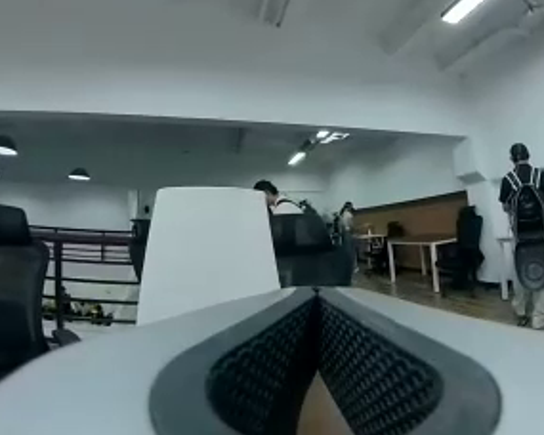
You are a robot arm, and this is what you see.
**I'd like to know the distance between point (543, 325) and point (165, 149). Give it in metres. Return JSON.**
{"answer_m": 6.15}

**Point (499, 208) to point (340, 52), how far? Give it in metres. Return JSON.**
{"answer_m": 3.05}

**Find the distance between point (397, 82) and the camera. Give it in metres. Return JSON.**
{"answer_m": 3.29}

